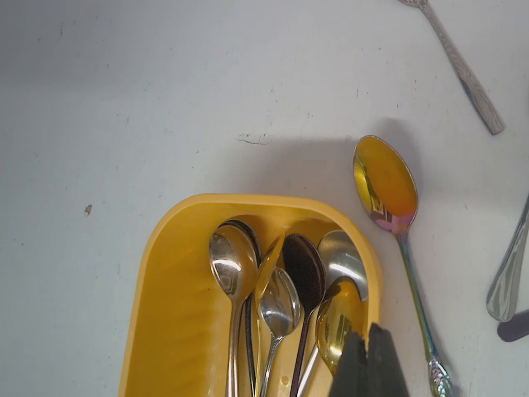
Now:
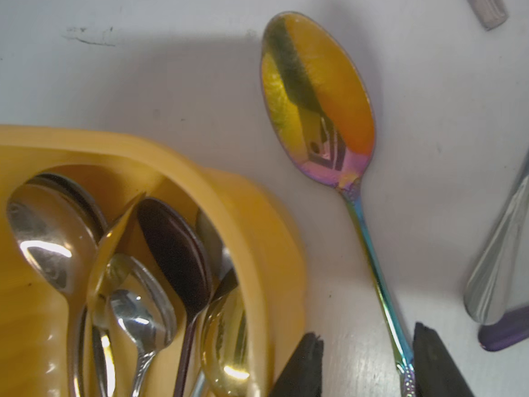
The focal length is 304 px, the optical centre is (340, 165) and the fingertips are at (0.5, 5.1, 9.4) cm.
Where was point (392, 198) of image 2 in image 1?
[434, 238]
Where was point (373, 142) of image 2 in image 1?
[416, 205]
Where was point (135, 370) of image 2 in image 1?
[268, 349]
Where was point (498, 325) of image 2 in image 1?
[511, 322]
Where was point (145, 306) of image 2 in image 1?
[281, 304]
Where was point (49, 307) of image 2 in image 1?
[216, 305]
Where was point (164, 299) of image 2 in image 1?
[294, 299]
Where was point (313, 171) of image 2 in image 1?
[379, 222]
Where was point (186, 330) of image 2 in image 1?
[304, 322]
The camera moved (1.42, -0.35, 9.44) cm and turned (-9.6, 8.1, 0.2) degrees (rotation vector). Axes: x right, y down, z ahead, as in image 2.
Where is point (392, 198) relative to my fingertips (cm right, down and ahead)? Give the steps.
In image 1: (434, 238)
Lens distortion: small, but non-square pixels can throw off triangulation
Estimated depth ≈ 13.5 cm
Right of the camera = (x - centre x) × depth / focal length = (392 - 340) × 13.5 / 304 = 2.3 cm
Down from the camera = (y - centre y) × depth / focal length = (198 - 165) × 13.5 / 304 = 1.5 cm
From the fingertips = (right, down, depth) - fingertips = (2.3, 1.5, 13.5) - (0.5, 5.1, 9.4) = (1.8, -3.6, 4.1) cm
Is that point where the fingertips would close? no
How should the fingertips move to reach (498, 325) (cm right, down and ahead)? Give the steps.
In image 1: (511, 322)
Lens distortion: small
Corrected for the turn = (511, 322) rotated by (9.6, -8.1, -0.2) degrees = (450, 254)
Shift in y = 254 - 325 = -71 px
Pixels from centre = 254 - 165 = 89 px
Depth = (focal length × move down - pixels from centre × move ahead) / shift = (304 × (-0.35) - 89 × 9.44) / (-71) = (-106.4 - 840.16) / (-71) = -946.56 / (-71) = 13.3 cm
Right of the camera ≈ 6.9 cm
Down from the camera ≈ 6.5 cm
From the fingertips = (right, down, depth) - fingertips = (6.9, 6.5, 13.3) - (0.5, 5.1, 9.4) = (6.4, 1.4, 3.9) cm
Is that point where the fingertips would close? no
